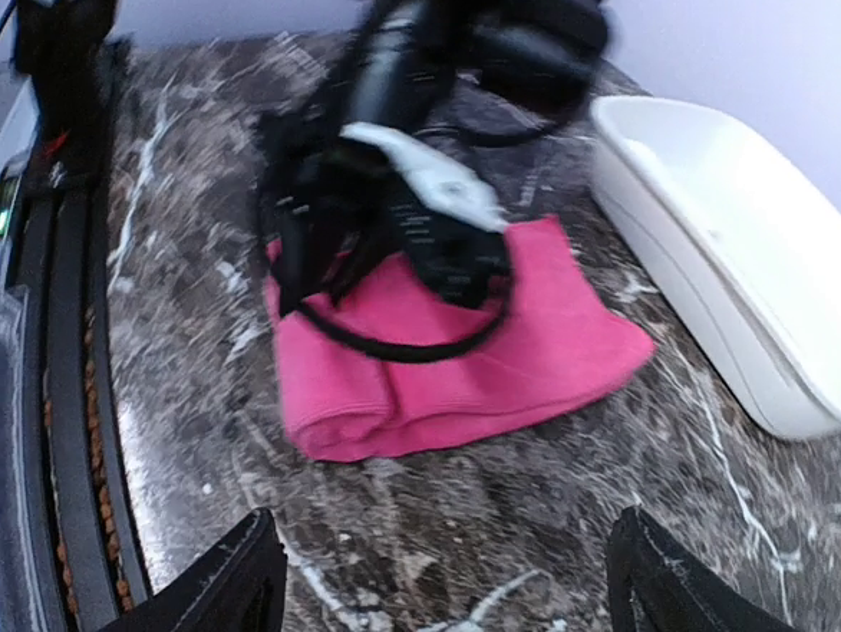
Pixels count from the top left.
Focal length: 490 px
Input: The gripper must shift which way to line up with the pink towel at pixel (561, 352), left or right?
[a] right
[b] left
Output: [a]
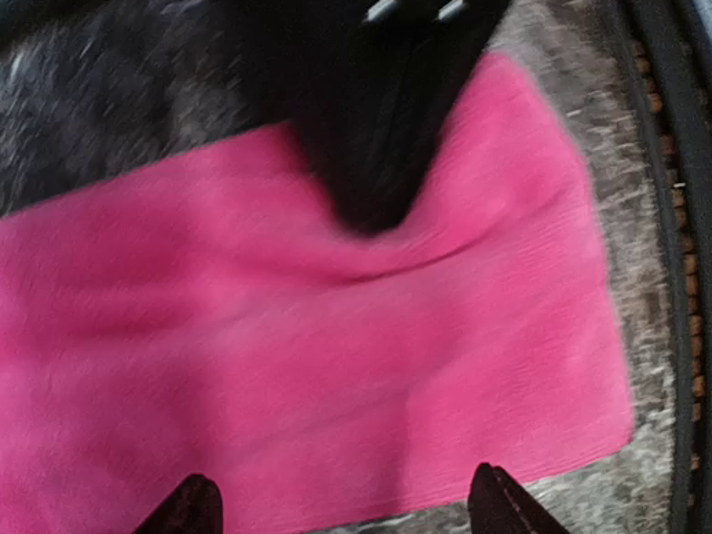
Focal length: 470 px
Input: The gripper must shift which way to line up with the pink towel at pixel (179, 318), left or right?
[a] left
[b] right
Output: [a]
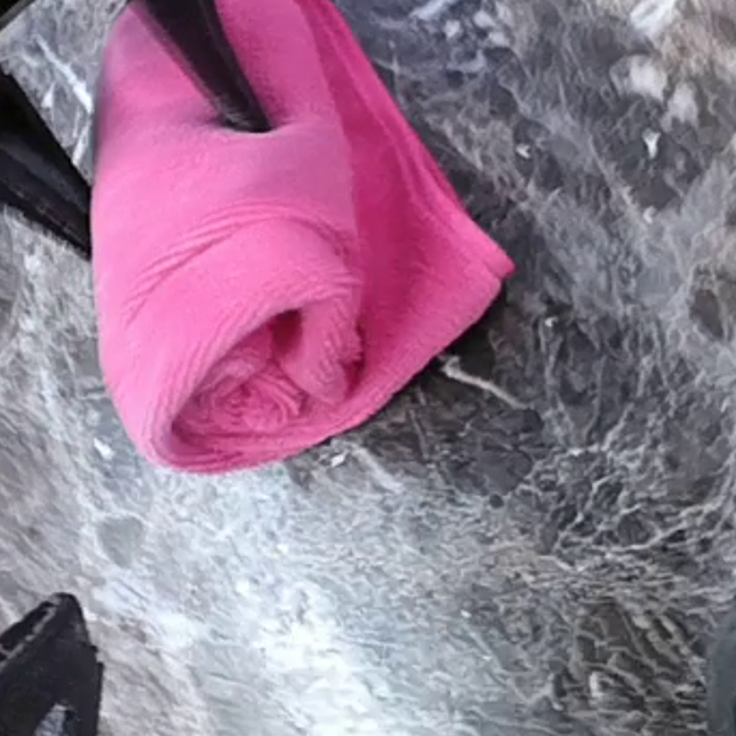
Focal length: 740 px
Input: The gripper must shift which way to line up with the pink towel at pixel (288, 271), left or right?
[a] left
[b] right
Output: [a]
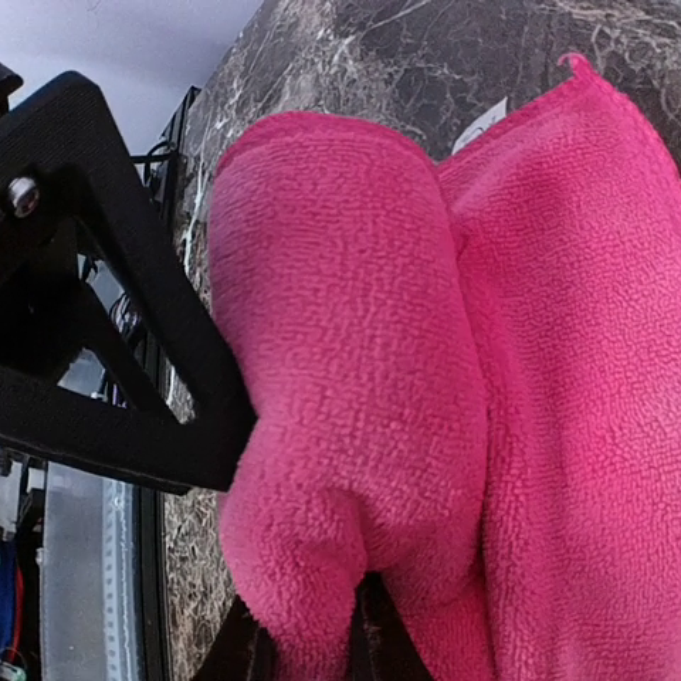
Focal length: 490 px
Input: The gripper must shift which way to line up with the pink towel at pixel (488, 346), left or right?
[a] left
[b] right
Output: [b]
